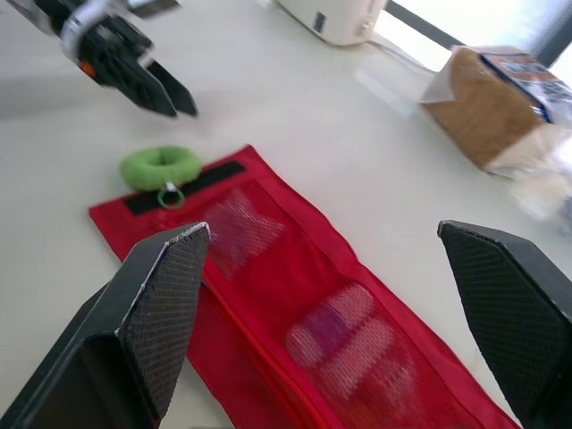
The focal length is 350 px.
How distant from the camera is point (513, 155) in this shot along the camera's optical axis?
497mm

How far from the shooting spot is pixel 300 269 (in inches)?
12.88

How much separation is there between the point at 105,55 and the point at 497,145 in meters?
0.501

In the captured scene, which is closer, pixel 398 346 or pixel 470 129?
pixel 398 346

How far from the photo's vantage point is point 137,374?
0.061 meters

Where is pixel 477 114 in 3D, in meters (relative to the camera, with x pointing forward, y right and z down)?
(0.517, 0.285, -0.147)

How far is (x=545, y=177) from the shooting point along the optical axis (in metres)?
0.524

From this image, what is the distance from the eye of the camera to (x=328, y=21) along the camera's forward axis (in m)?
0.621

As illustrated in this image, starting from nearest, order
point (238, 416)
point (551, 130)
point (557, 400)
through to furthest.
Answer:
point (557, 400) < point (238, 416) < point (551, 130)

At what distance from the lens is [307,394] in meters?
0.256

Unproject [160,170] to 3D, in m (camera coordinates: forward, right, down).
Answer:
(0.340, -0.122, -0.042)

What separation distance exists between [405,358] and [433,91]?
44.8 centimetres

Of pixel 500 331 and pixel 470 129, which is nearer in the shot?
pixel 500 331

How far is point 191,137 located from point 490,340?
376 millimetres

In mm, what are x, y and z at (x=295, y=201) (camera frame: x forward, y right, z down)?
(375, 10, -13)

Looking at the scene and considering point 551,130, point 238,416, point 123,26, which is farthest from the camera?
point 551,130

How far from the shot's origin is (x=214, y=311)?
0.284 m

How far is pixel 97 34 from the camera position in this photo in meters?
0.314

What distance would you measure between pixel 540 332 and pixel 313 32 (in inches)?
27.83

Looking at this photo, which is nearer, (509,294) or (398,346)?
(509,294)

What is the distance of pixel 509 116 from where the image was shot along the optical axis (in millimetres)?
476

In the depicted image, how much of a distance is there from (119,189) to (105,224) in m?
0.042

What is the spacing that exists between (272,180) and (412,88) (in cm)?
39.3
